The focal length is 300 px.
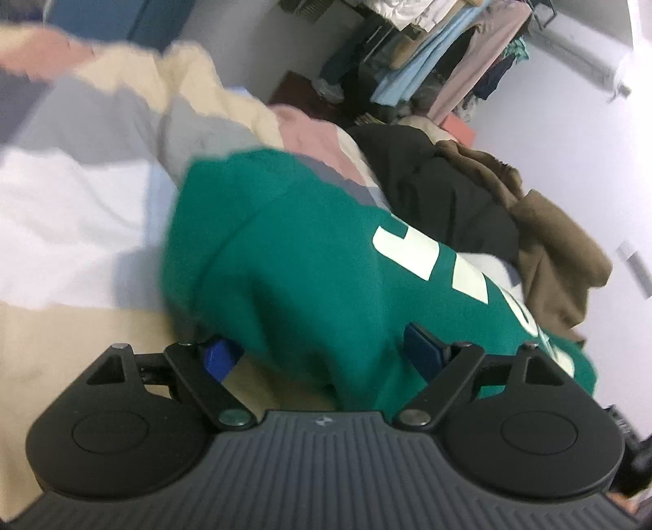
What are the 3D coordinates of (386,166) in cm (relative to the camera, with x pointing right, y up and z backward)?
(13.5, 21.3, -67.8)

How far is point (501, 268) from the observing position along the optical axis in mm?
481

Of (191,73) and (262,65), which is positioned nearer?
(191,73)

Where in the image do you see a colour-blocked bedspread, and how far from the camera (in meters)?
[82, 196], 0.232 meters

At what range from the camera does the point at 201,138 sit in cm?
37.2

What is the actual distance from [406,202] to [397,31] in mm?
1258

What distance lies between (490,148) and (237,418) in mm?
2454

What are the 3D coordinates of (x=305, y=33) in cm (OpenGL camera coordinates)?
(-16.6, 169.9, -185.1)

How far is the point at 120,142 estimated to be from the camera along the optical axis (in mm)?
297

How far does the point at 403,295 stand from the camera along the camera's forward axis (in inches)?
8.18

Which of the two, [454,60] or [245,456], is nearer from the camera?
[245,456]

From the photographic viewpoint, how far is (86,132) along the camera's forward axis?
27.7cm

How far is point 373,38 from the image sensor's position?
1.27 metres

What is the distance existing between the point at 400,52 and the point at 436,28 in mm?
246

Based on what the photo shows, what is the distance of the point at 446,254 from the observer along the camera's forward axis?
0.835 ft

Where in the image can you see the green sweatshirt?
[285, 253]

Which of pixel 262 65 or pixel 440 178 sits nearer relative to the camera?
pixel 440 178

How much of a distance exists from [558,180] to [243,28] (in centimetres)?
247.7

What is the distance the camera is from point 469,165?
0.65 metres
